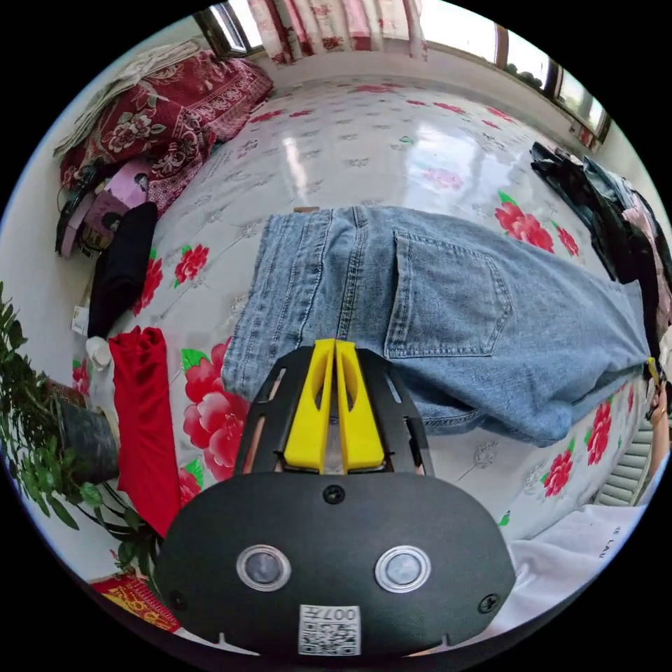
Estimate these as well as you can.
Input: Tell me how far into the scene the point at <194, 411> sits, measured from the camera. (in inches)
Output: 8 in
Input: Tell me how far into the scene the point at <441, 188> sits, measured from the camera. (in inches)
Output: 9 in
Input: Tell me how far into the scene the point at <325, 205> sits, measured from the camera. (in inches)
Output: 9 in
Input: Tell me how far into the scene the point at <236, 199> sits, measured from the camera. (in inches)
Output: 11 in
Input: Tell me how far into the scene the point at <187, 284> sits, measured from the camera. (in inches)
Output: 10 in
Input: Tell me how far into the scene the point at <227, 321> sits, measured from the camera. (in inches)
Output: 9 in
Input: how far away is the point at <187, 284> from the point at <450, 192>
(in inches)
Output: 17 in
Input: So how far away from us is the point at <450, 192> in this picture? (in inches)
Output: 9 in
